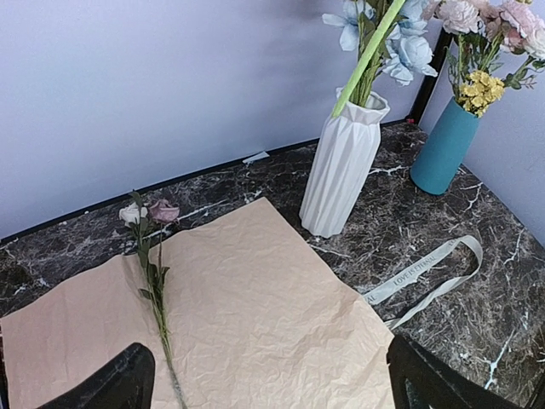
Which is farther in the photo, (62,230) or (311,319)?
(62,230)

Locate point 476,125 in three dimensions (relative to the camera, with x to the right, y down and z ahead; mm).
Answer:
(407, -153, 447)

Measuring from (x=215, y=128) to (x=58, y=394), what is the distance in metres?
0.512

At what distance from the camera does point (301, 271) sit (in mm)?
435

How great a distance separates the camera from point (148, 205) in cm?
49.5

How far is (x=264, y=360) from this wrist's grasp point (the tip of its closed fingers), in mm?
284

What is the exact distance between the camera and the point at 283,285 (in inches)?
16.46

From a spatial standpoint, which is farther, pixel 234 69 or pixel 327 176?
pixel 234 69

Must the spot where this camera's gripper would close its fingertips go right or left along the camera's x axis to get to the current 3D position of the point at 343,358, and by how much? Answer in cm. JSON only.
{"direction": "right", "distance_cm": 10.0}

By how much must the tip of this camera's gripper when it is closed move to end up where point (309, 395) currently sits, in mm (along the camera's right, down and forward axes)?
(52, 181, 214)

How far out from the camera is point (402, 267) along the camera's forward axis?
454 millimetres

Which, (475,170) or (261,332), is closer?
(261,332)

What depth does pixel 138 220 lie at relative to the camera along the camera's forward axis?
1.411 feet

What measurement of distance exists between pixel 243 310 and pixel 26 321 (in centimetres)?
33.8

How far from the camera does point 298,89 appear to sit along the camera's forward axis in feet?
1.858

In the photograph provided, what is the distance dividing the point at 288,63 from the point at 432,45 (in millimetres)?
500

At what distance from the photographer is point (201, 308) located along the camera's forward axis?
0.379 metres

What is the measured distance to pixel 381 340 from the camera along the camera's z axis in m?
0.359

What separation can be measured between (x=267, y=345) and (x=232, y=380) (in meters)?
0.066

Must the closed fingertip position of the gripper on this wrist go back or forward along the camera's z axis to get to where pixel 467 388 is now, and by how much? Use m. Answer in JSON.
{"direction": "back", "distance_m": 0.040}

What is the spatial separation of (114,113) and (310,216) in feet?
1.179

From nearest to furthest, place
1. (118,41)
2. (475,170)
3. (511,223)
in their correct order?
(118,41)
(511,223)
(475,170)

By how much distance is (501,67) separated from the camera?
53.6 cm

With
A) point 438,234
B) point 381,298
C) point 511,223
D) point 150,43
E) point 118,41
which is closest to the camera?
point 118,41

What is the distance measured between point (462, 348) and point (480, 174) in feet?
1.927

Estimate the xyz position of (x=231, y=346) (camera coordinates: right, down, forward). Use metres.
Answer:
(-0.044, 0.182, 0.347)

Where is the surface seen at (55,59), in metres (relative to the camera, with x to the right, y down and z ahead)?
(-0.296, -0.206, 0.303)
